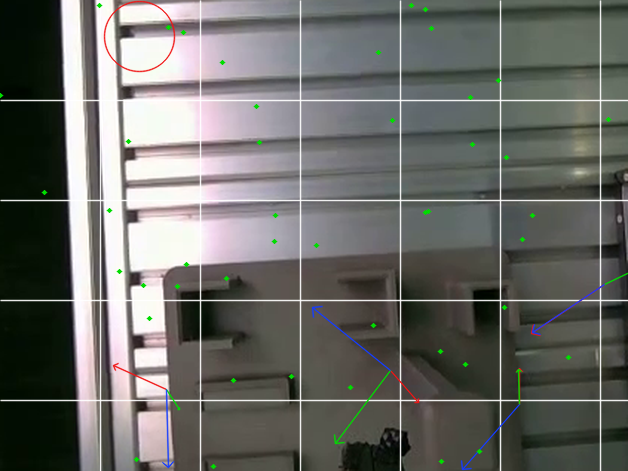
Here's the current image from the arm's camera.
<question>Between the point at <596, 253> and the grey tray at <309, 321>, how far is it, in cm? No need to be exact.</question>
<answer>19 centimetres</answer>
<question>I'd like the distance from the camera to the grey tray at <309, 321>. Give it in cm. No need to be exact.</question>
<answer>37 centimetres</answer>
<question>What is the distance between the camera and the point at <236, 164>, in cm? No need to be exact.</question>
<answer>38 centimetres</answer>
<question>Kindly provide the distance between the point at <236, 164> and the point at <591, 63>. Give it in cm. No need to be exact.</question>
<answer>24 centimetres</answer>
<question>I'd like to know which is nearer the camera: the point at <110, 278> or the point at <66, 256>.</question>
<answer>the point at <110, 278></answer>
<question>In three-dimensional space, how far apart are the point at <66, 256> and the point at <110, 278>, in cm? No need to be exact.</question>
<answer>90 centimetres</answer>
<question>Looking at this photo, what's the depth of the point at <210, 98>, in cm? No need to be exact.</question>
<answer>38 centimetres</answer>
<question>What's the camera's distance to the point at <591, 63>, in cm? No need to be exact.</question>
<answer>38 centimetres</answer>
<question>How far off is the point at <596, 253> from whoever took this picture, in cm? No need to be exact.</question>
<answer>38 centimetres</answer>
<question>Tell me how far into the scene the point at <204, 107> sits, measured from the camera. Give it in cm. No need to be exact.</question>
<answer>38 centimetres</answer>
